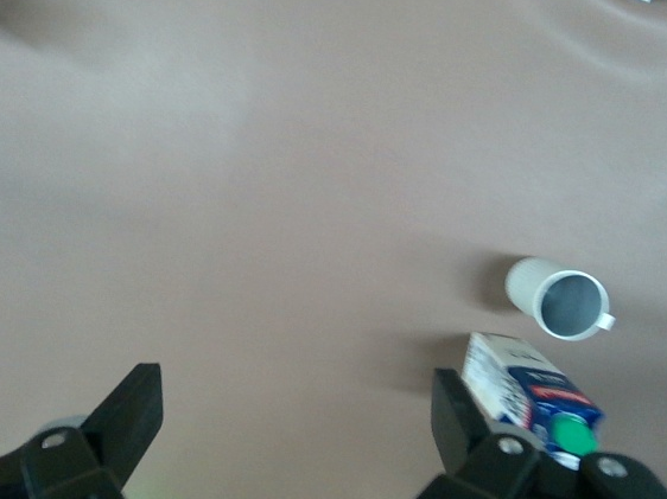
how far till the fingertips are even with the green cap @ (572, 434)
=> 251 mm
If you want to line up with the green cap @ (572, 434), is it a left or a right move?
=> right
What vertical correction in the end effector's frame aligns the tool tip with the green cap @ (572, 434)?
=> down by 162 mm
